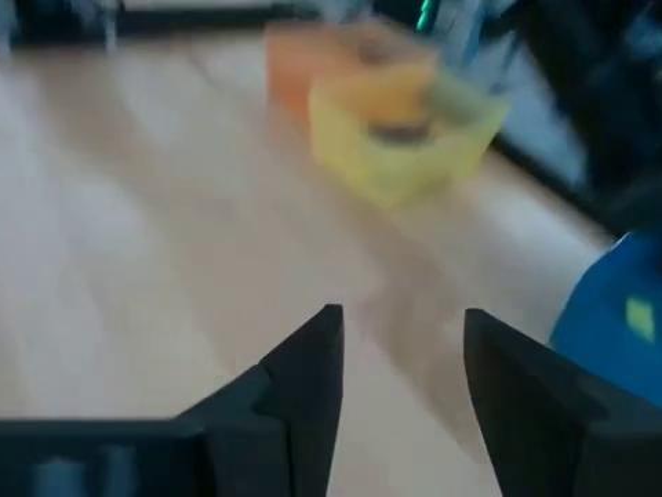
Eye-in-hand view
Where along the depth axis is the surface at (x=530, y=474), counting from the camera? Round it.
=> Its depth is about 7 cm.
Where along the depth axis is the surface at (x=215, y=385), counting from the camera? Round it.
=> Its depth is about 27 cm.
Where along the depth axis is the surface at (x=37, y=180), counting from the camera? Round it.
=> Its depth is about 38 cm.
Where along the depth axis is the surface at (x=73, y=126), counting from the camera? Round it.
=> Its depth is about 44 cm.
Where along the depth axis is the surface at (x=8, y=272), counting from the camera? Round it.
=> Its depth is about 31 cm.
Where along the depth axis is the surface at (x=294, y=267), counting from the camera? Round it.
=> Its depth is about 34 cm.
